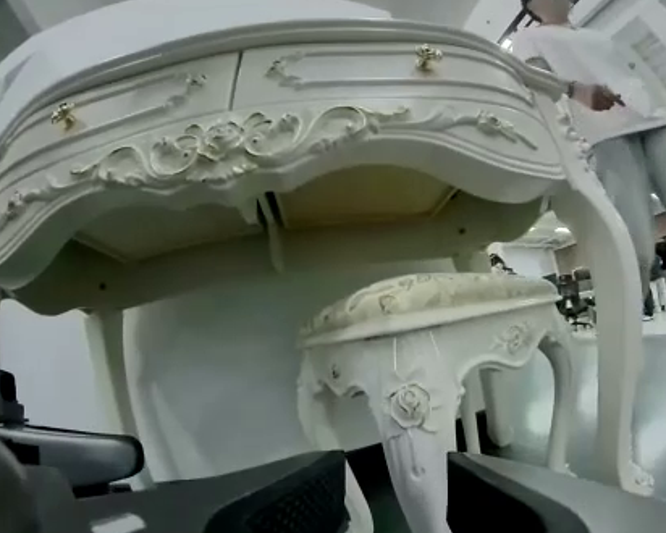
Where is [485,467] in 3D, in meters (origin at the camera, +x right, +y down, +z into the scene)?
(0.054, 0.073, 0.058)

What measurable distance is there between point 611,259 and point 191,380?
808mm

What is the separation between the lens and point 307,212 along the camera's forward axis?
18.32 inches

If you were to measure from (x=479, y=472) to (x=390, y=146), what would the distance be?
0.249m

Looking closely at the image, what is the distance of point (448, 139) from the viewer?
212mm

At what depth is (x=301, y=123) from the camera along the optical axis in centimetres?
21.3

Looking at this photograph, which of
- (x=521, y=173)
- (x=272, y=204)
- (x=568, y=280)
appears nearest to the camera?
(x=521, y=173)

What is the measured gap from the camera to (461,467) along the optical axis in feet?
0.208

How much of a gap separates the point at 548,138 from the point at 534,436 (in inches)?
26.94

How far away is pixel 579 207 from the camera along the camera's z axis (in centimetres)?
23.7

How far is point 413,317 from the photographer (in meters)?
0.164

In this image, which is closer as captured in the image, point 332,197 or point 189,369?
point 332,197

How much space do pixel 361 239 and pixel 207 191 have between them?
381 millimetres

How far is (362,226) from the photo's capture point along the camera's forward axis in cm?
54.8

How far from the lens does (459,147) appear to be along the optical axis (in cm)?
20.9

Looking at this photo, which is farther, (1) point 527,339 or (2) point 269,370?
(2) point 269,370

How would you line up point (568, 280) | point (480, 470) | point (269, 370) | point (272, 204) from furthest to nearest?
1. point (568, 280)
2. point (269, 370)
3. point (272, 204)
4. point (480, 470)

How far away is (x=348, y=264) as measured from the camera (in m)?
0.550

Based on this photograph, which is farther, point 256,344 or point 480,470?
point 256,344

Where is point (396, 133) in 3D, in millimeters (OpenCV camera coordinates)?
(52, -124, 216)

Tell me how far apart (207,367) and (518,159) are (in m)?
0.650

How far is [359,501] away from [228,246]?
53.1cm

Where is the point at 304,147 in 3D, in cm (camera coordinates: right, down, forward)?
(-2.5, -9.9, 20.7)
